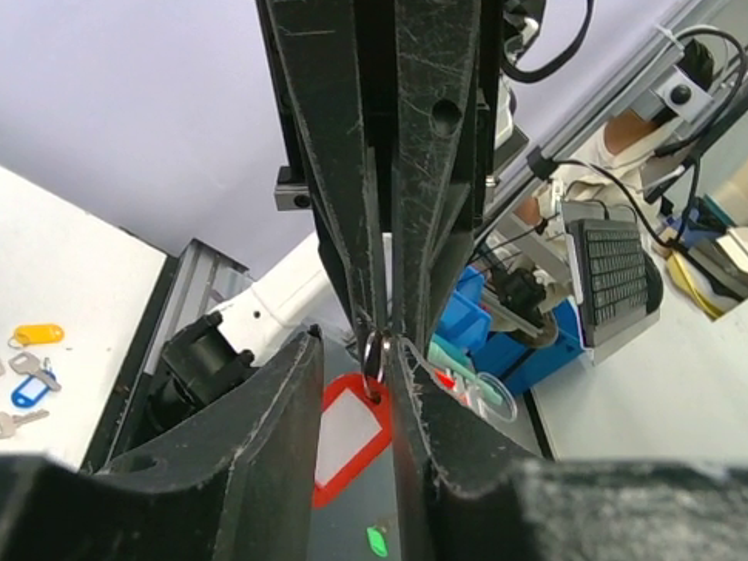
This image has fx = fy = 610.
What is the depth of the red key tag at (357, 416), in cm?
16.5
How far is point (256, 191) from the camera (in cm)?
82.4
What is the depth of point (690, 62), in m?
0.70
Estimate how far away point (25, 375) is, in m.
0.57
